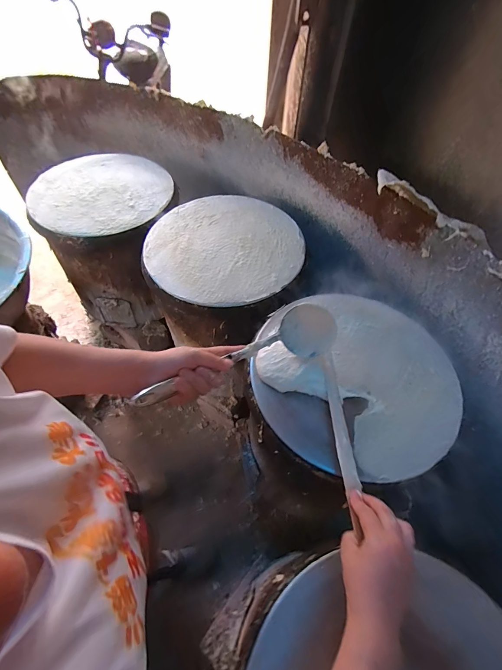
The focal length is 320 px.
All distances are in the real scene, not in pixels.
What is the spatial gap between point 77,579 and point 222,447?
1160 millimetres

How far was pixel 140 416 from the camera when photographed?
4.643 ft

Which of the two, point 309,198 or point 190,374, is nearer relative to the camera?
point 190,374

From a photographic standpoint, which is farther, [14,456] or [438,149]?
[438,149]

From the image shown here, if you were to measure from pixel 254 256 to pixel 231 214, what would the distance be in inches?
6.45

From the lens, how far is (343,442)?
18.97 inches

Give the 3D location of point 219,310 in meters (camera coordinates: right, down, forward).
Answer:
(-0.066, -0.051, 0.663)

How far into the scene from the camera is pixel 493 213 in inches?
31.65

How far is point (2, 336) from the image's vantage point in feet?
0.99

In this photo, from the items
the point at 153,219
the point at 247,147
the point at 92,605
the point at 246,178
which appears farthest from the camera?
the point at 246,178

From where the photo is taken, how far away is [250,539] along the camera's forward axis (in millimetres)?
1163

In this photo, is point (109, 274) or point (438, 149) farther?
point (438, 149)

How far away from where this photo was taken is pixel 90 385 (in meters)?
0.40

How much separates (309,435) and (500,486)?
502mm

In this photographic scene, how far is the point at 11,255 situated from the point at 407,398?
1.32 meters

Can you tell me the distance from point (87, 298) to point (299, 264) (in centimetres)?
70.4

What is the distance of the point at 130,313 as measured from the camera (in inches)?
41.36

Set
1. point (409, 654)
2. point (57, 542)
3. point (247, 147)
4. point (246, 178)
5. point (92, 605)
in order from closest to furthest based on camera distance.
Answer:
point (92, 605) → point (57, 542) → point (409, 654) → point (247, 147) → point (246, 178)

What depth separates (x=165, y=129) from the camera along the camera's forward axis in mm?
1017

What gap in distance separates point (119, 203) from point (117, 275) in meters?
0.19

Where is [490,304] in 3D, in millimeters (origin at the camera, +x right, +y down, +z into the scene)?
(458, -57, 603)

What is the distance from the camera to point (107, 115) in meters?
1.08

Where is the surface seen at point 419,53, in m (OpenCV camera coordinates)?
(0.727, -1.213, 1.365)
